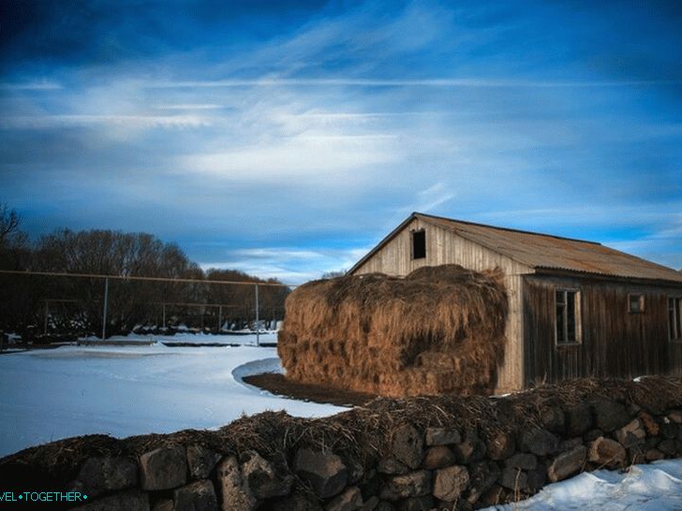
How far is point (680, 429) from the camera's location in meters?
7.31

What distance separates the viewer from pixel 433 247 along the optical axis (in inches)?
676

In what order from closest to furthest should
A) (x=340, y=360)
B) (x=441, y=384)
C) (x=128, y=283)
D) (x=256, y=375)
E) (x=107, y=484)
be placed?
(x=107, y=484) → (x=441, y=384) → (x=340, y=360) → (x=256, y=375) → (x=128, y=283)

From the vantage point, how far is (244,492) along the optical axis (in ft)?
13.2

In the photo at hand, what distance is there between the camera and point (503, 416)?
5.79 metres

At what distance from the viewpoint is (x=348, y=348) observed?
48.0ft

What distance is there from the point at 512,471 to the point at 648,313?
15.0 meters

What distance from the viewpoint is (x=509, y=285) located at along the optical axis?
1439 cm

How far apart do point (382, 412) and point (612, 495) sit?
2818 mm

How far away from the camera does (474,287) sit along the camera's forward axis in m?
13.8

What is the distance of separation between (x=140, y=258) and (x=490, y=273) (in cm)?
2885

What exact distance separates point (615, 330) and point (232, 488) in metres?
15.5

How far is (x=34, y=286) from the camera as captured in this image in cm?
3028

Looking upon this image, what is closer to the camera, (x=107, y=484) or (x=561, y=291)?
(x=107, y=484)

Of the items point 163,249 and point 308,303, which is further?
point 163,249

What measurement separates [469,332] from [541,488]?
785 cm

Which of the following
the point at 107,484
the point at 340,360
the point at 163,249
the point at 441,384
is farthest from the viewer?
the point at 163,249

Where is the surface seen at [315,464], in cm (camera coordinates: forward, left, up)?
(447, 21, -174)

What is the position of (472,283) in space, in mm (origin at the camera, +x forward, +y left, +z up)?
(13962, -3459, -728)

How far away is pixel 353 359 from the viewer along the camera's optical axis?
14535mm

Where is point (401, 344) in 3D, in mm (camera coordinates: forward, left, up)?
(13326, -1513, -2234)

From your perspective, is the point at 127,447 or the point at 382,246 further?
the point at 382,246

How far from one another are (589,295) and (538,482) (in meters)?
11.4
